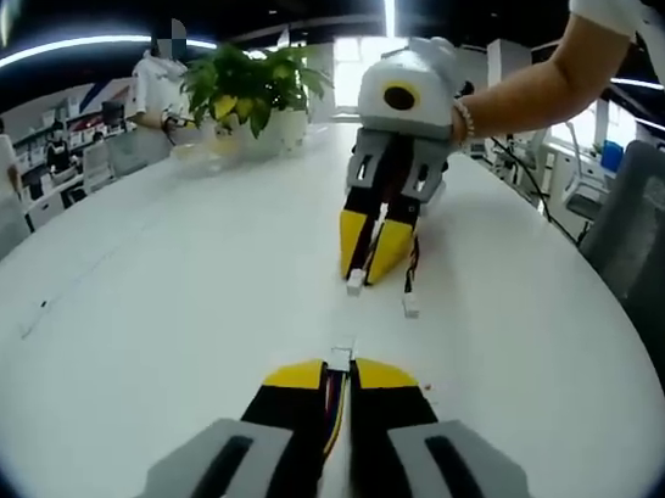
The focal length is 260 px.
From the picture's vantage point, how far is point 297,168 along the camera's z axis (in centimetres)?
48.9

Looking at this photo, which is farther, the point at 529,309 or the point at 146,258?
the point at 146,258

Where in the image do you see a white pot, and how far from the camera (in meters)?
[284,132], 0.559 meters

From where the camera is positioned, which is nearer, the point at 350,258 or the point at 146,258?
the point at 350,258

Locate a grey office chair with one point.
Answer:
[650, 244]

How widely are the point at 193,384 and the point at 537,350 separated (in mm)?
205

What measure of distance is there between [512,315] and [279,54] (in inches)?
25.11

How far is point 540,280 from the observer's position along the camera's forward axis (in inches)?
6.60

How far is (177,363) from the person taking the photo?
123mm

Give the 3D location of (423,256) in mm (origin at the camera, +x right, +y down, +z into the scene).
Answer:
(78, 7, 211)

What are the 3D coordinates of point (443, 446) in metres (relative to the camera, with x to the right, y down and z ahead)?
(0.027, 0.049, 0.045)

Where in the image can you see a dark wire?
[409, 302]

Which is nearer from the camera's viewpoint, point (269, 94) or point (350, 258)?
point (350, 258)

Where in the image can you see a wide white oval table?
(139,305)

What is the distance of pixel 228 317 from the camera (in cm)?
15.9

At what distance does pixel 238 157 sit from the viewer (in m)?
0.577

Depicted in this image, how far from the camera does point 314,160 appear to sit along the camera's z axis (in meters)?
0.559

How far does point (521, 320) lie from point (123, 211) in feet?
1.961

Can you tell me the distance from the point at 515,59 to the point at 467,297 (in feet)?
17.232

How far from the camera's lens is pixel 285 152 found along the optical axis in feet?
1.972

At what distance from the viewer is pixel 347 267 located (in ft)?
0.608
